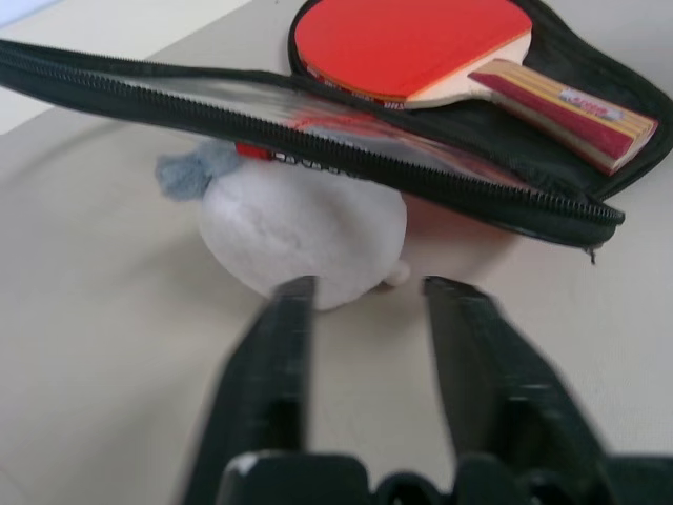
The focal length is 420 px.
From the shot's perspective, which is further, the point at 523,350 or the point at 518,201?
the point at 518,201

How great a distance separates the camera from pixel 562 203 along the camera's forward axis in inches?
4.27

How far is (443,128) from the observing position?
23.1 cm

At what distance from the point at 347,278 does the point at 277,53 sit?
0.211m

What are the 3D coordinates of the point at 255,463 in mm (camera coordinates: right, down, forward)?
(-12, 31, 61)

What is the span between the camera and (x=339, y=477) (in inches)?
2.40

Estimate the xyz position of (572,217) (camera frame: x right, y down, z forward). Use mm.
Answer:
(63, -10, 109)

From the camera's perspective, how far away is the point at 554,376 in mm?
72

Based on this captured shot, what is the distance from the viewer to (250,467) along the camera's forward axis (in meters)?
0.061

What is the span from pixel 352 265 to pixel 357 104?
0.122 meters

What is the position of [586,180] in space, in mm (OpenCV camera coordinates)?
(123, -37, 203)

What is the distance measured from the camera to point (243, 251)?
6.16 inches

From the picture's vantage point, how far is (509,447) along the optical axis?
0.075 meters

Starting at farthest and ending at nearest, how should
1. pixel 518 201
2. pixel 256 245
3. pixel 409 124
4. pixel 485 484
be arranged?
pixel 409 124, pixel 256 245, pixel 518 201, pixel 485 484

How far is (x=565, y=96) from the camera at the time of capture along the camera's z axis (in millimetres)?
219

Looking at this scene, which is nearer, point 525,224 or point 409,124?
point 525,224

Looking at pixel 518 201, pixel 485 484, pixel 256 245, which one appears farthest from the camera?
pixel 256 245

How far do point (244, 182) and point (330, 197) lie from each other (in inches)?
1.25

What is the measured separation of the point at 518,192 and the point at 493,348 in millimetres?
54

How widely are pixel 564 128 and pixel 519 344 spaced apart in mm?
184

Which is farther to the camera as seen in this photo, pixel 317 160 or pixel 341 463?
pixel 317 160

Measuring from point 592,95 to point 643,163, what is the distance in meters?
0.057

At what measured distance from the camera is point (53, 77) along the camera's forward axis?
11.7 cm
